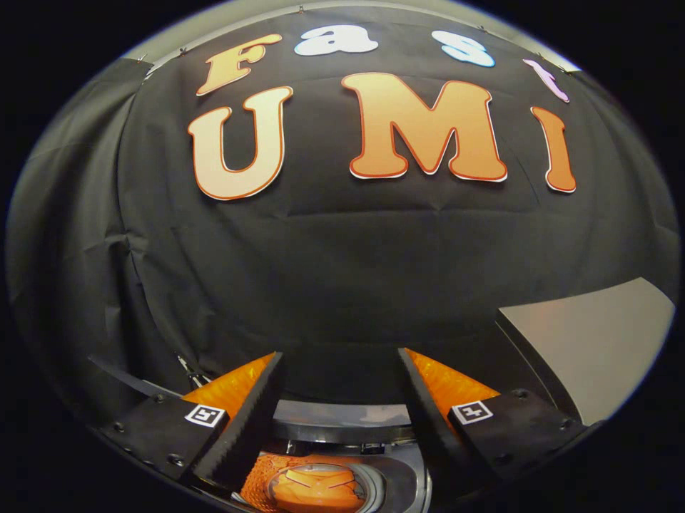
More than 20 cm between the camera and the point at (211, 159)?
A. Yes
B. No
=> A.
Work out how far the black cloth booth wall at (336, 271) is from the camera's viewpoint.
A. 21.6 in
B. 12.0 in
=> A.
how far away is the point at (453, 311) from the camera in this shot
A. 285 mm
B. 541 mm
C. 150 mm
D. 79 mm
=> B.
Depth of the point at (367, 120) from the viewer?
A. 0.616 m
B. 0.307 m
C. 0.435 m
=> C.
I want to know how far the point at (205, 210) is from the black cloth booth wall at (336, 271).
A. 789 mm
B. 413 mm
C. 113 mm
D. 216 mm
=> B.
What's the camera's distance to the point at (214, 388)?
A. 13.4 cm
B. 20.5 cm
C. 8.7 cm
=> C.
